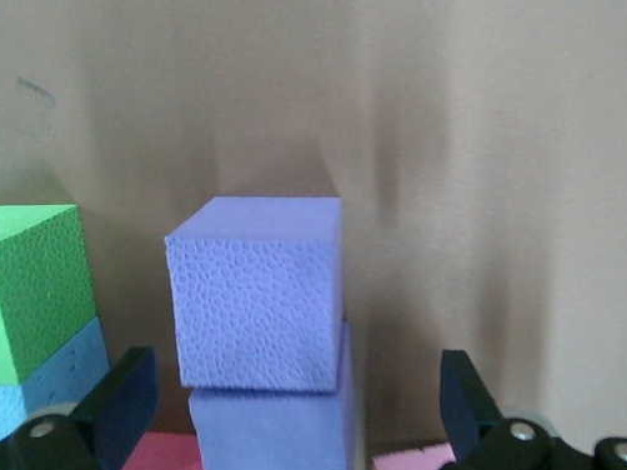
Relative to the green cube at (9, 295), which way is the pink block at (165, 460) in the photo: right or left?
Answer:
right
If the gripper travels 10 centimeters the way it's pointing, do its fingertips stop short of the point level with the pink block at (165, 460)? Answer yes or no.
Answer:
no
To get the green cube at (9, 295) over to the purple cube at (254, 263), would it have to go right or left in the image?
Answer:
right
Does the purple cube at (254, 263) lie farther from the camera than the pink block at (165, 460), or closer to it?
Answer:
closer
Which way in the image should the gripper move, vertically, to back off from the green cube at (9, 295)? Reply with up or down.
Answer:
down
